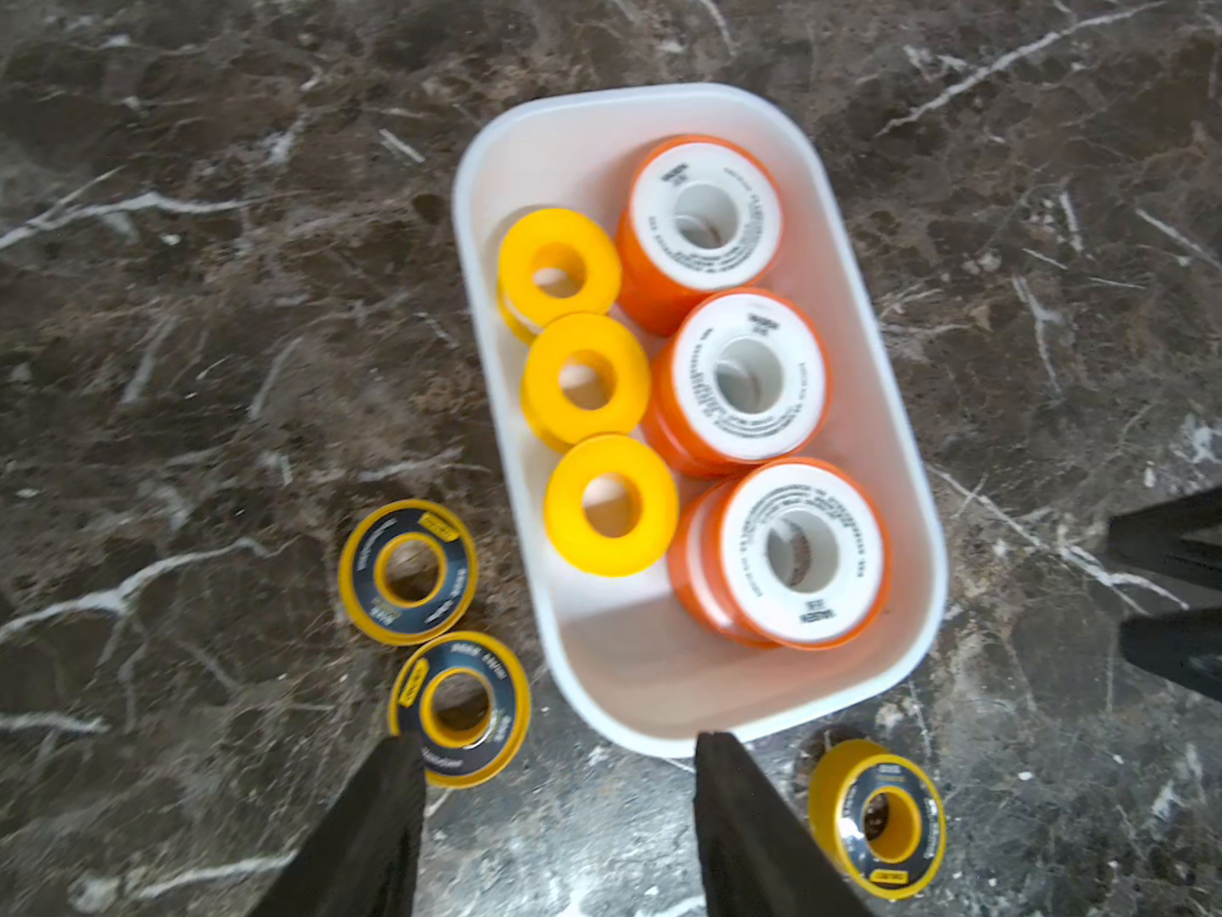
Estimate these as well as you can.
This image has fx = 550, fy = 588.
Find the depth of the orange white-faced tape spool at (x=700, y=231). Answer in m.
Estimated at 0.260 m.
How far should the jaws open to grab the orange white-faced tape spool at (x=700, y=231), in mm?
Something like 76 mm.
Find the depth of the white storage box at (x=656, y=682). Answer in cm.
Around 24.1 cm.
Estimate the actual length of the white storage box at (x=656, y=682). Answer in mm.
My estimate is 247 mm.
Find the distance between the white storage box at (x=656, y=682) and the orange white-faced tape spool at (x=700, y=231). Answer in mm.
It comes to 195 mm.
